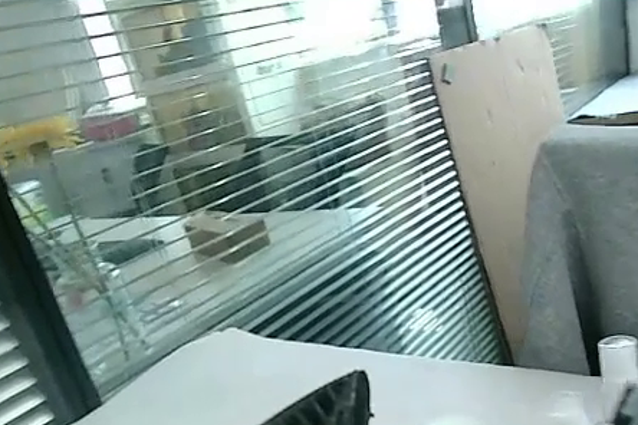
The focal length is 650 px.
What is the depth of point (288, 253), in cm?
106.3
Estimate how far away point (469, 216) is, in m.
1.441
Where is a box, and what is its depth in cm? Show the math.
Pixel: (220, 236)
Endpoints: (223, 259), (229, 214)
Span in pixels = √((229 - 223)² + (259 - 214)²) = 45 px
Physical span ≈ 6.9 cm
Distance from the camera = focal length · physical span / span in pixels = 650 · 6.9 / 45 = 99.7 cm
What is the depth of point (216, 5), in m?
0.929
